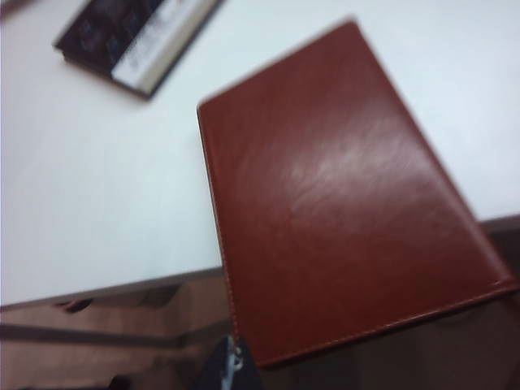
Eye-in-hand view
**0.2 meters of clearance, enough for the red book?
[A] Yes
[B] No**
[A]

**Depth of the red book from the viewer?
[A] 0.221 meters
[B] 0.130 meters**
[A]

